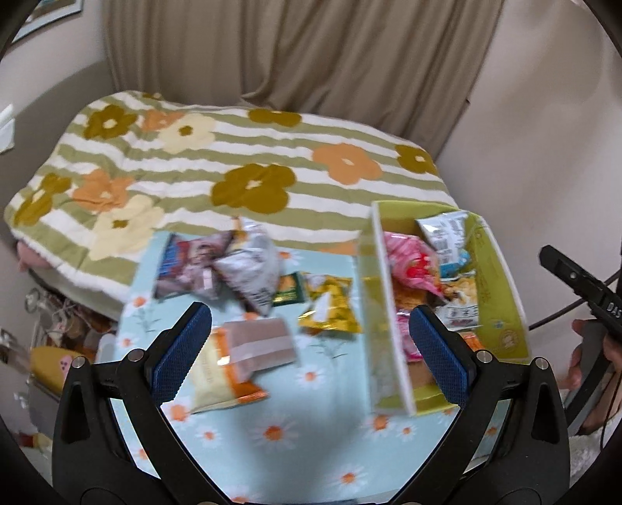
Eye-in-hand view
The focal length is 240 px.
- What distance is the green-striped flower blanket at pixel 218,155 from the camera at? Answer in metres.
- That's 0.831 m.
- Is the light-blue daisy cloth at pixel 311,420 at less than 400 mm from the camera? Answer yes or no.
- Yes
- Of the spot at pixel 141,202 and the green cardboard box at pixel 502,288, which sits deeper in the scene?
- It's the spot at pixel 141,202.
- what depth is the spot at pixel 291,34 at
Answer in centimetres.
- Around 84.7 cm.
